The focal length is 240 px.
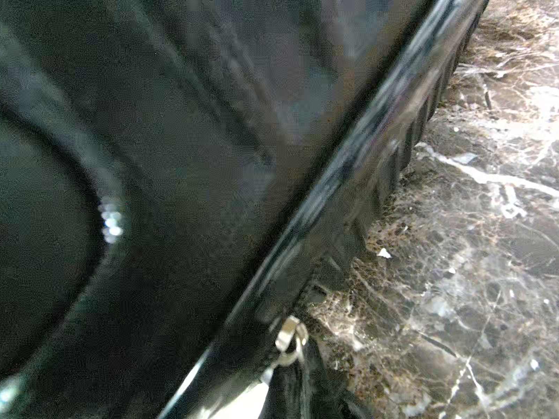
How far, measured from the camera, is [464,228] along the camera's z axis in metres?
0.139

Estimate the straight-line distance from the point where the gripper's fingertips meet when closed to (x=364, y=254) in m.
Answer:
0.086

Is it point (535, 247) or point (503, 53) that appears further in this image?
point (503, 53)

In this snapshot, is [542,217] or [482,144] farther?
[482,144]

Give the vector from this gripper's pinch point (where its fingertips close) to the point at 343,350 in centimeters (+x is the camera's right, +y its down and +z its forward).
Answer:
(3.2, 2.8, 4.7)

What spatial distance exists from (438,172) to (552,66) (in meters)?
0.108

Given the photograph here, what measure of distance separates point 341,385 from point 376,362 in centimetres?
2.3

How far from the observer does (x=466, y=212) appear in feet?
0.466

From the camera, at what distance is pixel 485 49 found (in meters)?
0.184

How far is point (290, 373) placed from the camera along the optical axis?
0.072 meters

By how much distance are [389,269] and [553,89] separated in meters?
0.162

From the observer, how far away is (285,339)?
8.9 centimetres

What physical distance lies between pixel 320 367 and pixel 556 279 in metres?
0.137

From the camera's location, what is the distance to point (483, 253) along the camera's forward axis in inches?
5.09

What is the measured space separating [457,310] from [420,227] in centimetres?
4.9

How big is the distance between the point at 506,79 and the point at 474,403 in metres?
0.203

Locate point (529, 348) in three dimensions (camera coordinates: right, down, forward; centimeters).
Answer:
(12.3, 6.4, 10.6)

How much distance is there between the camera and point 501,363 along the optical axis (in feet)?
0.354

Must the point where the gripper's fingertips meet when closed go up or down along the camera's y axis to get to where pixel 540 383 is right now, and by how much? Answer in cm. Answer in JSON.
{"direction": "down", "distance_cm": 2.3}

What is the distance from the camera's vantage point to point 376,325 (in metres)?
0.138

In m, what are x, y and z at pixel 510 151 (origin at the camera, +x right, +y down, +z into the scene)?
(0.152, -0.035, 0.145)

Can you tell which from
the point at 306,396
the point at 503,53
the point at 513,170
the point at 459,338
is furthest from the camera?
the point at 503,53

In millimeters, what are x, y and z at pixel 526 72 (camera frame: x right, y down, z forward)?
(181, -94, 161)

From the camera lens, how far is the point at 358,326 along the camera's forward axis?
14.2 centimetres

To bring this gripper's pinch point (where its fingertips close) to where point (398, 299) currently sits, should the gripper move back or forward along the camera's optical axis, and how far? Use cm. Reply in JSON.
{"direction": "forward", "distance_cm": 4.5}

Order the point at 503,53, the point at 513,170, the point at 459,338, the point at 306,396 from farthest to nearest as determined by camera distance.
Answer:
the point at 503,53
the point at 513,170
the point at 459,338
the point at 306,396

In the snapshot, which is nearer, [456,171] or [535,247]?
[535,247]
